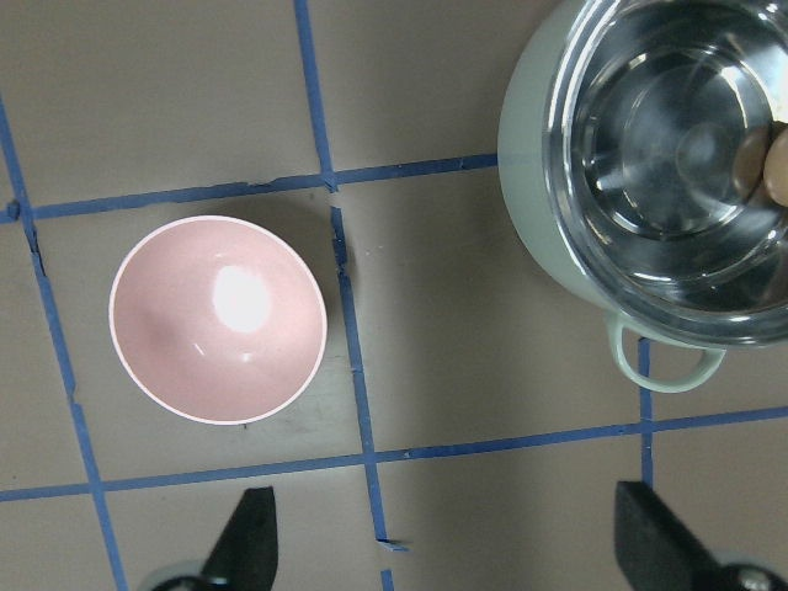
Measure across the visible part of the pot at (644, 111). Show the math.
True size: about 18.6 cm
Edges: (504, 196), (765, 196)
Size in pixels = 765 - 504 = 261 px
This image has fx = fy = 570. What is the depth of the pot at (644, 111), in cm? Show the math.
Distance from the camera = focal length * true size / size in pixels = 570 * 18.6 / 261 = 40.6 cm
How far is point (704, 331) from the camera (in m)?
0.355
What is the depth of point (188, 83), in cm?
42.6
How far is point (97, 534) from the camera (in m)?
0.505
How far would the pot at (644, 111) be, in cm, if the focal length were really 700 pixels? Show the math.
Distance from the camera = focal length * true size / size in pixels = 700 * 18.6 / 261 = 49.9 cm
